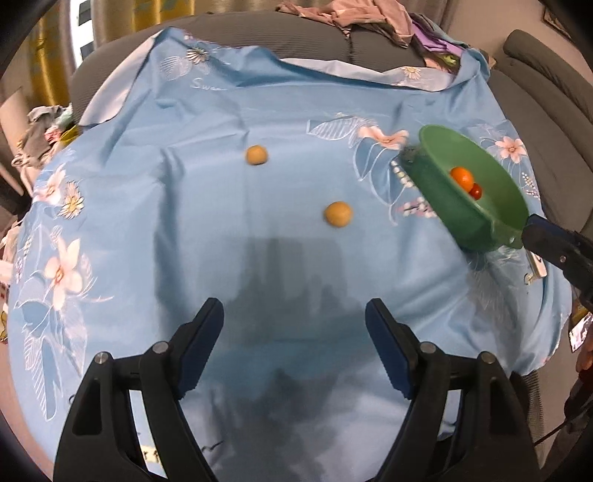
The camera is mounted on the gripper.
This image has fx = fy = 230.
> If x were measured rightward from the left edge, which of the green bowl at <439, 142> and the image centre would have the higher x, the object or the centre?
the object
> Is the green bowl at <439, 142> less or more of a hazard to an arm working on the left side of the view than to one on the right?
less
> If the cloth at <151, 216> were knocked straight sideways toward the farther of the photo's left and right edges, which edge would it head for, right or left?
right
